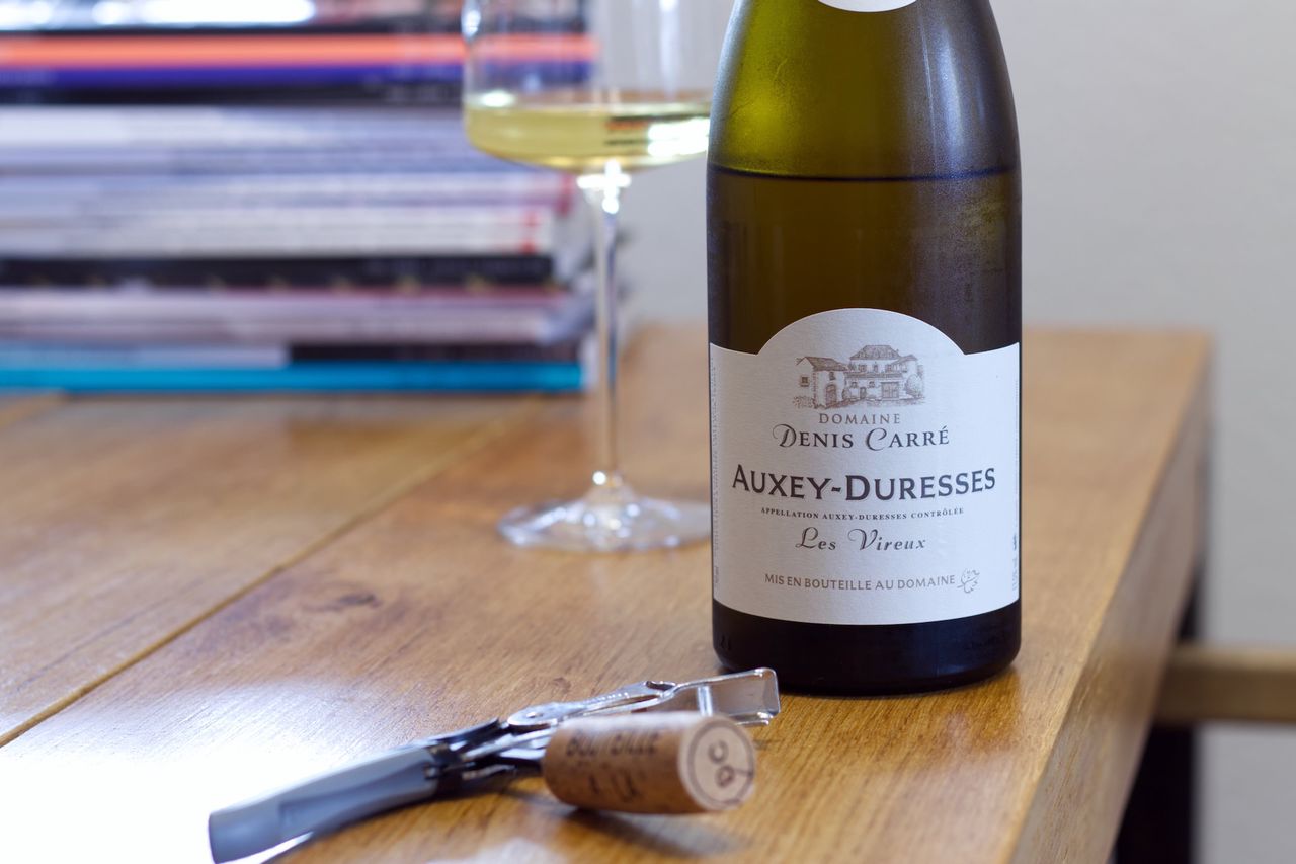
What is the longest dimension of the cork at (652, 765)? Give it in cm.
4.9
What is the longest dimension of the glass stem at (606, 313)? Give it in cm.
12.3
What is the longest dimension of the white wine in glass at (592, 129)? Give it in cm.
8.6
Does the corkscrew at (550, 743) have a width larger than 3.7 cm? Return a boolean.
False
